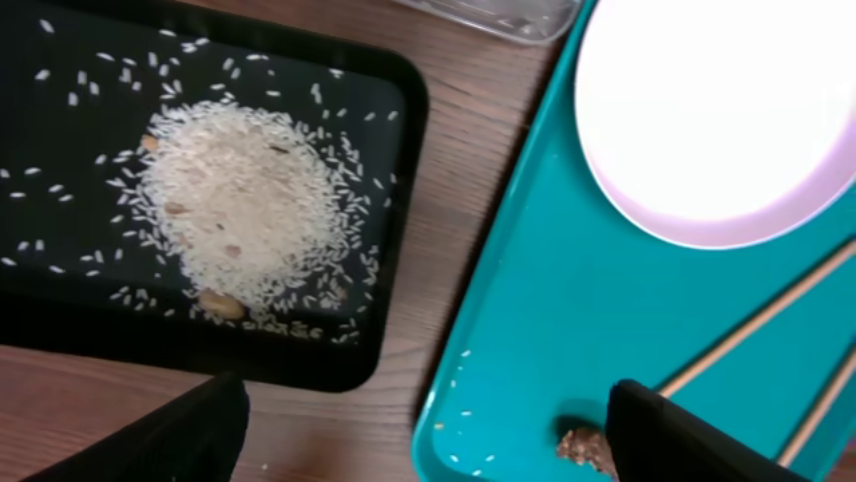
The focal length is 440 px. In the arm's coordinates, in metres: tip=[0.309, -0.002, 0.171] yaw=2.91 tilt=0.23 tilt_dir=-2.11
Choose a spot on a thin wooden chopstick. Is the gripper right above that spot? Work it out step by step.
Thin wooden chopstick: pixel (797, 289)
Spot straight below the gripper: (407, 230)
Offset right in the picture ≈ 0.262 m
Offset up in the picture ≈ -0.040 m
Picture right, in the arm's axes = (cos(yaw), sin(yaw)) = (cos(2.91), sin(2.91)) = (-0.973, 0.230)
Picture up, in the arm's axes = (-sin(yaw), cos(yaw)) = (-0.230, -0.973)
Move = offset right × picture right + offset up × picture up = 0.262 × (-0.973, 0.230) + (-0.040) × (-0.230, -0.973) = (-0.246, 0.099) m
New position = tip + move = (0.309, -0.002) + (-0.246, 0.099) = (0.063, 0.097) m
Length of the move = √((-0.246)² + 0.099²) = 0.265 m
Lined up (within 0.02 m)? 0.265 ≥ 0.02, so no
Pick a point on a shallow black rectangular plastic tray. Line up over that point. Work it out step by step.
Shallow black rectangular plastic tray: pixel (60, 316)
Spot straight below the gripper: (407, 230)
Offset right in the picture ≈ -0.210 m
Offset up in the picture ≈ -0.052 m
Picture right, in the arm's axes = (cos(yaw), sin(yaw)) = (cos(2.91), sin(2.91)) = (-0.973, 0.230)
Picture up, in the arm's axes = (-sin(yaw), cos(yaw)) = (-0.230, -0.973)
Move = offset right × picture right + offset up × picture up = -0.210 × (-0.973, 0.230) + (-0.052) × (-0.230, -0.973) = (0.216, 0.002) m
New position = tip + move = (0.309, -0.002) + (0.216, 0.002) = (0.525, 0.000) m
Length of the move = √(0.216² + 0.002²) = 0.216 m
Lined up before moving (within 0.02 m)? 0.216 ≥ 0.02, so no
